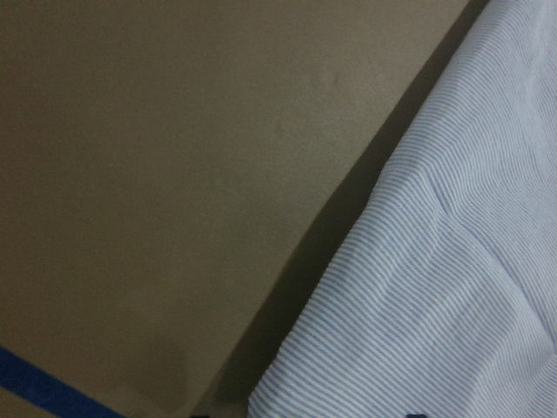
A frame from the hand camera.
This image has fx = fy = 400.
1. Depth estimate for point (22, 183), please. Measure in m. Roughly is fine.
That's 0.13 metres.
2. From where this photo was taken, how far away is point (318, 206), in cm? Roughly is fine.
Looks like 18 centimetres.
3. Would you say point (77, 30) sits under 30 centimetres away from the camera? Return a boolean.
True
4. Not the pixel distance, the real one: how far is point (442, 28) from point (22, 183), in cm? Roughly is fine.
About 21 centimetres, straight-line.
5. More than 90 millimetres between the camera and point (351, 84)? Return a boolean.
True
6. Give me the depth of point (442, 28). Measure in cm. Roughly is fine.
That's 22 centimetres.
